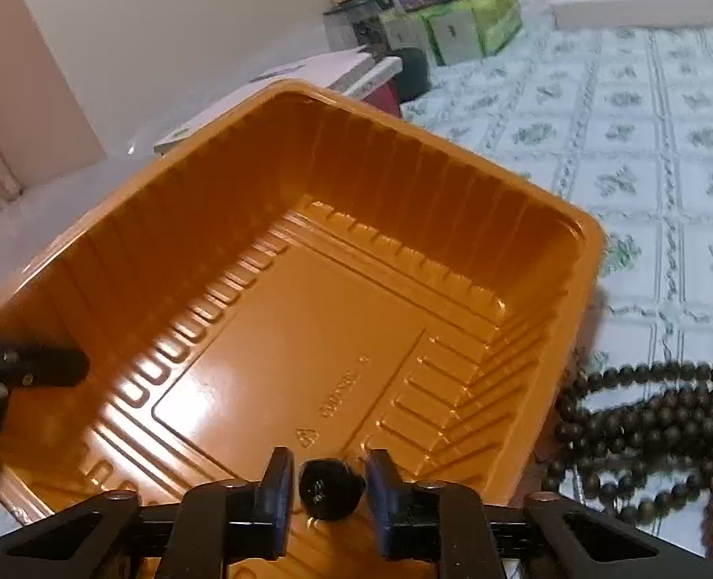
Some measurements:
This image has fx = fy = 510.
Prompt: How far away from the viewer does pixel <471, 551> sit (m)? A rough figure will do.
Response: Approximately 0.07 metres.

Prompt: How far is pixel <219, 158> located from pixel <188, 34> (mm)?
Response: Around 1387 millimetres.

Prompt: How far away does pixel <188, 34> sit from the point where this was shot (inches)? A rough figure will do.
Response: Roughly 54 inches.

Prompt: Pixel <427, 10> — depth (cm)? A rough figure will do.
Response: It's 77 centimetres away.

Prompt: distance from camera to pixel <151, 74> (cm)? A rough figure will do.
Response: 129 centimetres, roughly.

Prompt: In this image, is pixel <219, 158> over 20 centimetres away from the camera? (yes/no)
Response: yes

